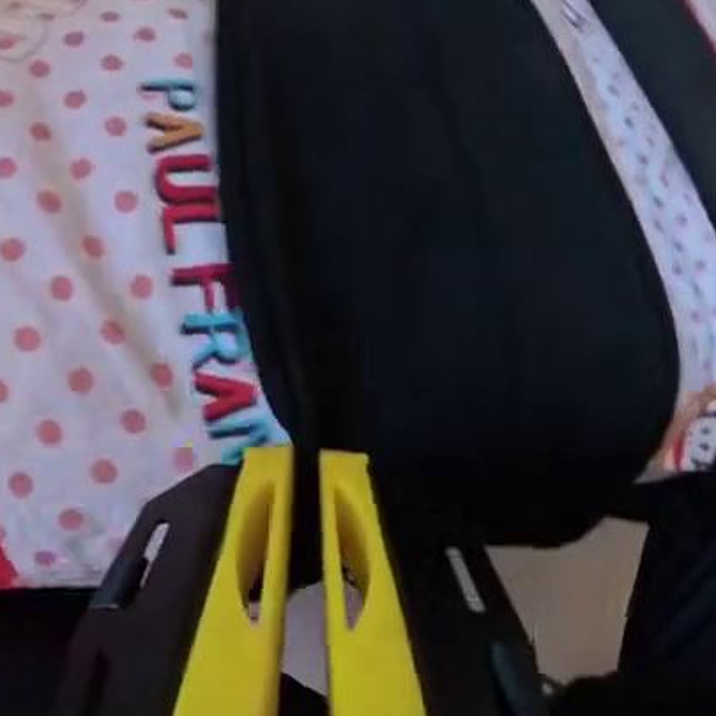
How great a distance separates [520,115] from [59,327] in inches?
9.08

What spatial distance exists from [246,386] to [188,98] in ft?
0.387

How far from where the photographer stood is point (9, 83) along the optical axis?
0.154 meters

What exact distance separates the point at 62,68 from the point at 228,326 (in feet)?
0.425

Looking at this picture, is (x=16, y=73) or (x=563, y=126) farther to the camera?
(x=563, y=126)

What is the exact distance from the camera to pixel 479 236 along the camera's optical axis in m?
0.212

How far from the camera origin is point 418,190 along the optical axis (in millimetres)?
205

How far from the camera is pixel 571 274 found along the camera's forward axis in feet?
0.736

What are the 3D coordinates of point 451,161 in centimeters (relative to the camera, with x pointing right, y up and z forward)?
(4.2, 8.7, 21.5)

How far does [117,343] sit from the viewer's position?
15.6cm

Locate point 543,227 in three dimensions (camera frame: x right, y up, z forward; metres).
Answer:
(0.086, 0.063, 0.224)

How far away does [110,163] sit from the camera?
165mm

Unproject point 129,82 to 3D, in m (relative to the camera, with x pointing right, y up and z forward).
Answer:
(-0.086, 0.114, 0.173)

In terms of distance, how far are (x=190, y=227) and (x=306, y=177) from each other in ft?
0.161

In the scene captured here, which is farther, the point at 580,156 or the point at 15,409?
the point at 580,156

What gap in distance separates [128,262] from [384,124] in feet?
0.396

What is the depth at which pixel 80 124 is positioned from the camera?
163 mm

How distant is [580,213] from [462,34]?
112mm

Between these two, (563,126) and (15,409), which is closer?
(15,409)

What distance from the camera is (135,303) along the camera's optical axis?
0.527 ft

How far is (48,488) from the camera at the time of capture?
143mm
